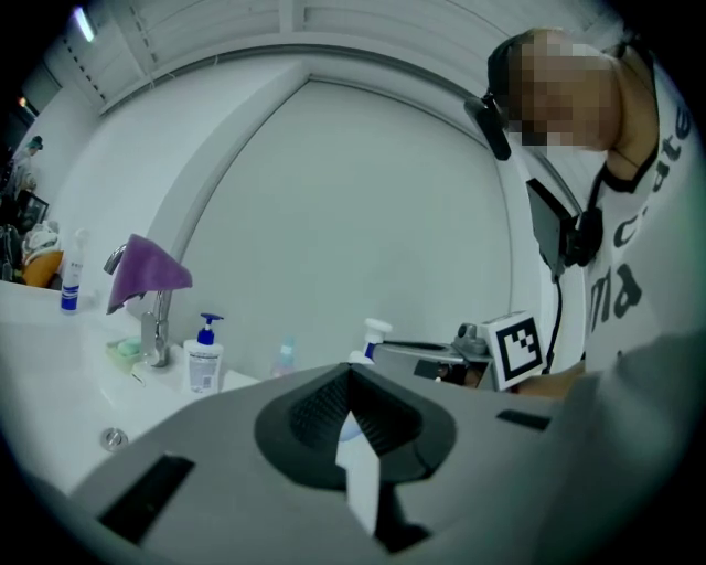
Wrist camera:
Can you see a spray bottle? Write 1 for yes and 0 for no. 1
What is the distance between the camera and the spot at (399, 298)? About 59.9 cm.
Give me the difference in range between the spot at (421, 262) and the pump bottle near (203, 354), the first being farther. About 41.4 cm.
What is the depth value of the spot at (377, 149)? About 68.8 cm.
